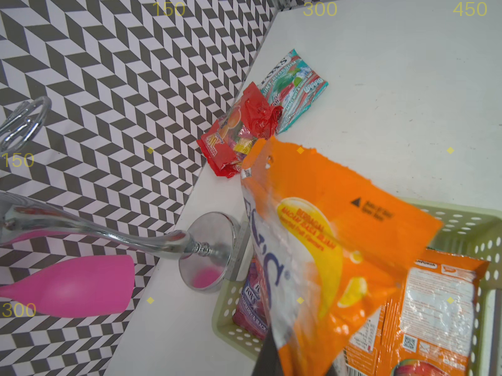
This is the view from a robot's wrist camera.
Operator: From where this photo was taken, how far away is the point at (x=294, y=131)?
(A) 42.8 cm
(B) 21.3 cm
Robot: A
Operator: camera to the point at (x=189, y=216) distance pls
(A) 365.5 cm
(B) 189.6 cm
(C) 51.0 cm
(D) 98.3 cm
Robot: C
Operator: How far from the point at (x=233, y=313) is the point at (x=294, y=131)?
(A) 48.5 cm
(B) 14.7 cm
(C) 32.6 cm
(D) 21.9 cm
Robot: C
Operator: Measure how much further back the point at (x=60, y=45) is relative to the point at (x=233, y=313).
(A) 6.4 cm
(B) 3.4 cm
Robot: A
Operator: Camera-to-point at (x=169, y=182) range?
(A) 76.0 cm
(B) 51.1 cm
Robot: B
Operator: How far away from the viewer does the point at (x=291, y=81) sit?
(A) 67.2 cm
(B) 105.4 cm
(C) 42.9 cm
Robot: C
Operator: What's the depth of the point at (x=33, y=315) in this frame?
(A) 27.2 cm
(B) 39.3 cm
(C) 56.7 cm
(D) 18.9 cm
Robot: B
